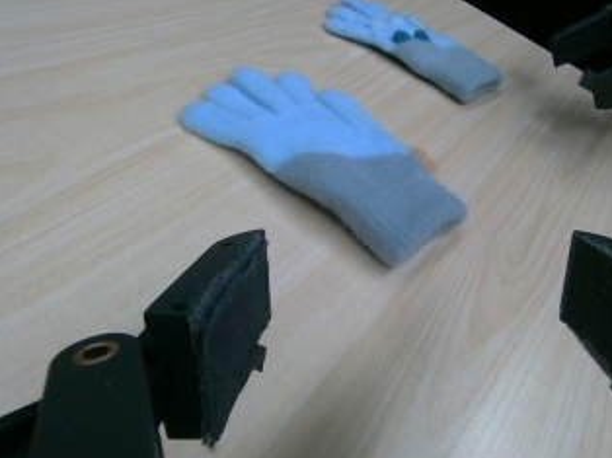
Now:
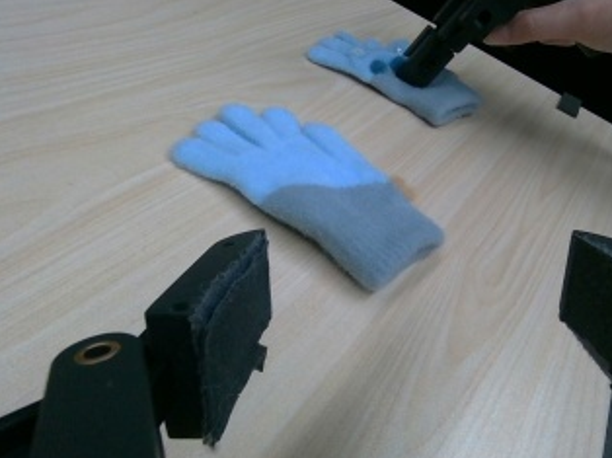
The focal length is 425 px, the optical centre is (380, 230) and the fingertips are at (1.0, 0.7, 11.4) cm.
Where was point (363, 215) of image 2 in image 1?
[383, 186]
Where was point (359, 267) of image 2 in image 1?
[379, 241]
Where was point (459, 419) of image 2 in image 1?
[483, 403]
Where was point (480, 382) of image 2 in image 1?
[504, 365]
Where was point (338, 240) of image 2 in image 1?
[357, 212]
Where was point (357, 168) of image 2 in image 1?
[376, 138]
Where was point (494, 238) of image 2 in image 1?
[517, 215]
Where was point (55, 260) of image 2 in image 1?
[58, 225]
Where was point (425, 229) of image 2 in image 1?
[448, 203]
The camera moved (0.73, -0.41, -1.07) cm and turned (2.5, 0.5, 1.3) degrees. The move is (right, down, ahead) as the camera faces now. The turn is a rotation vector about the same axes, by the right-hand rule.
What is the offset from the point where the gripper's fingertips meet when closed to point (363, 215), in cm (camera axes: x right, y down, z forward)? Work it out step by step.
Same point in image 1: (383, 186)
Lens distortion: small
Corrected for the turn = (383, 186) rotated by (-2.5, -0.5, -1.3) degrees = (379, 205)
Disparity in x = 379 - 363 = 16 px
Pixels from centre = 379 - 380 = -1 px
Depth = (focal length * move right - pixels from centre * move ahead) / disparity = (425 * 0.73 - (-1) * (-1.07)) / 16 = (310.25 - 1.07) / 16 = 309.18 / 16 = 19.3 cm
Right of the camera = (x - centre x) * depth / focal length = (363 - 380) * 19.3 / 425 = -0.8 cm
Down from the camera = (y - centre y) * depth / focal length = (215 - 230) * 19.3 / 425 = -0.7 cm
Offset = (right, down, depth) - fingertips = (-0.8, -0.7, 19.3) - (1.0, 0.7, 11.4) = (-1.8, -1.4, 7.9) cm
Between the fingers? no
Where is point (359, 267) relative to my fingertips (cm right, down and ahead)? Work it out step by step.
Same point in image 1: (379, 241)
Lens distortion: small
Corrected for the turn = (379, 241) rotated by (-2.5, -0.5, -1.3) degrees = (376, 260)
Disparity in x = 376 - 359 = 17 px
Pixels from centre = 376 - 380 = -4 px
Depth = (focal length * move right - pixels from centre * move ahead) / disparity = (425 * 0.73 - (-4) * (-1.07)) / 17 = (310.25 - 4.28) / 17 = 305.97 / 17 = 18.0 cm
Right of the camera = (x - centre x) * depth / focal length = (359 - 380) * 18.0 / 425 = -0.9 cm
Down from the camera = (y - centre y) * depth / focal length = (267 - 230) * 18.0 / 425 = 1.6 cm
Offset = (right, down, depth) - fingertips = (-0.9, 1.6, 18.0) - (1.0, 0.7, 11.4) = (-1.9, 0.9, 6.6) cm
Between the fingers? no
